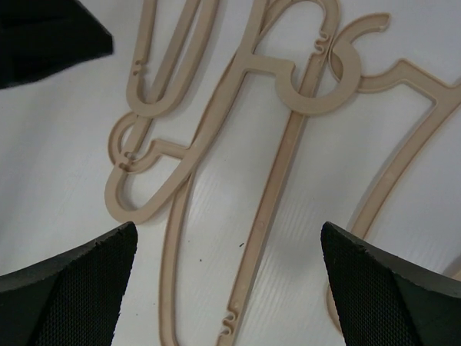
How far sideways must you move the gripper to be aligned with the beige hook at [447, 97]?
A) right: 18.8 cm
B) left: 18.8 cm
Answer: A
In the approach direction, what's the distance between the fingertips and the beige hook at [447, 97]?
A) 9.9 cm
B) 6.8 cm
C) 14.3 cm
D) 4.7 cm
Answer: C
